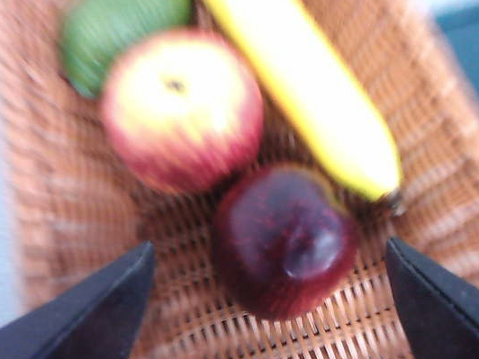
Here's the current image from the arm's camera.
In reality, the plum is 2.2 in wide.
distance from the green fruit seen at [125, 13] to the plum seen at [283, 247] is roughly 5.3 in
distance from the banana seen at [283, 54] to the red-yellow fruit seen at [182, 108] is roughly 2.4 in
